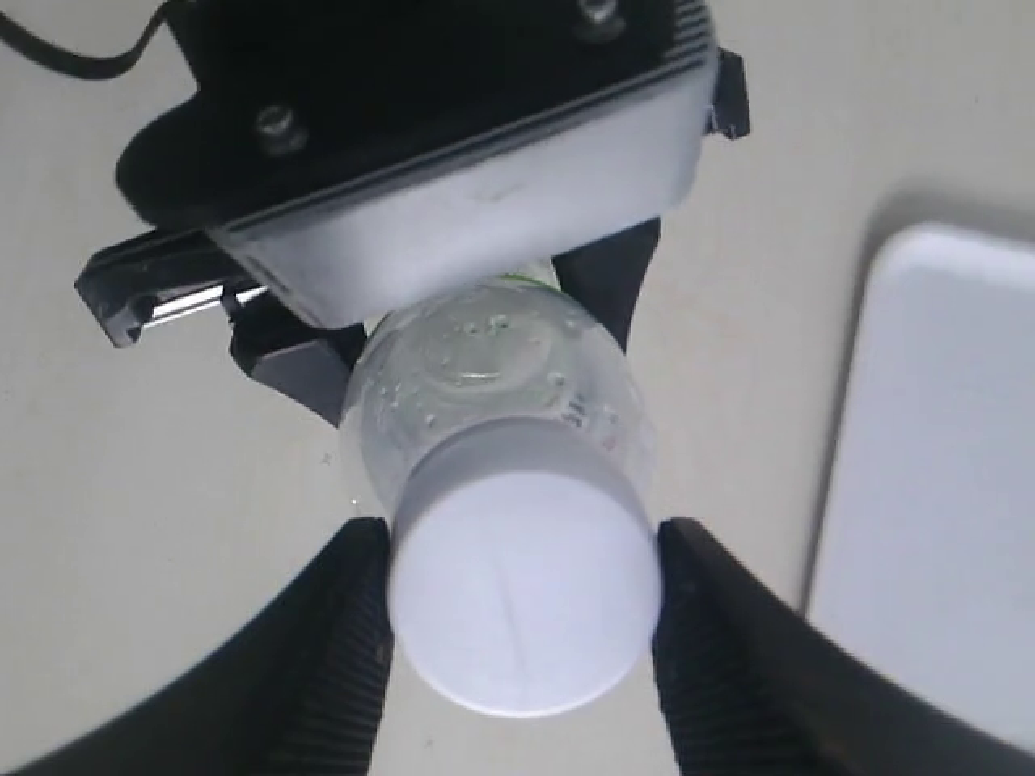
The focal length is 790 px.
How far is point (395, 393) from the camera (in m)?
0.151
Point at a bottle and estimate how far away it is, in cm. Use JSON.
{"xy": [497, 435], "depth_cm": 11.9}
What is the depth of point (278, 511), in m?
0.322
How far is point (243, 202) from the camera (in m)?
0.103
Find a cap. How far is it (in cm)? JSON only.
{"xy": [526, 573], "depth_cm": 10.5}
